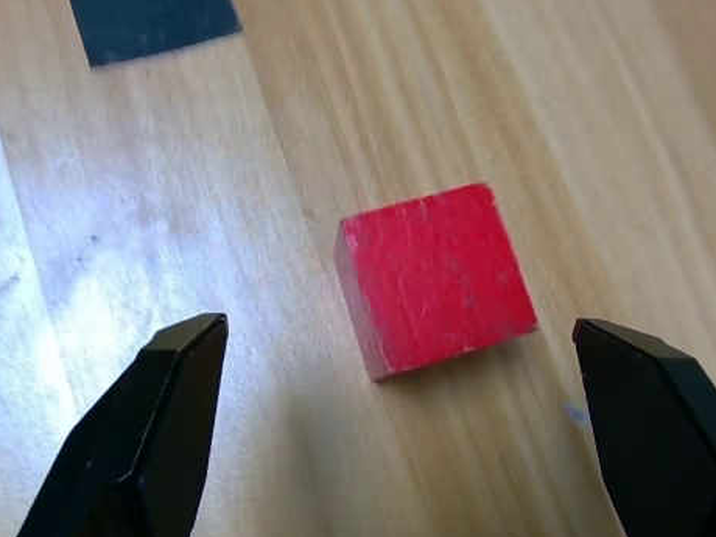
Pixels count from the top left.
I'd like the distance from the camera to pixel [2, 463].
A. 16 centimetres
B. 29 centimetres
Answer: A
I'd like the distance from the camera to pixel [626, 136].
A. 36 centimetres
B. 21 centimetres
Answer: B
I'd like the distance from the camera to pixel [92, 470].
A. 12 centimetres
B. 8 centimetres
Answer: B
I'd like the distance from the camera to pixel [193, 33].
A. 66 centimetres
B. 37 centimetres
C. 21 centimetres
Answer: C
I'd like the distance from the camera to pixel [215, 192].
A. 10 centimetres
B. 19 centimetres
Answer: B
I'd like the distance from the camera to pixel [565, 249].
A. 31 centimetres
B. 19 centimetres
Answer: B
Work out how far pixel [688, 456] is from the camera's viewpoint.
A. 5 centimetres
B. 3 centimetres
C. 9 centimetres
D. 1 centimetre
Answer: C
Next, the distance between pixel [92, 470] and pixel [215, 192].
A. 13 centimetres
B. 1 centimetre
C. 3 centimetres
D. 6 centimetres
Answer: A
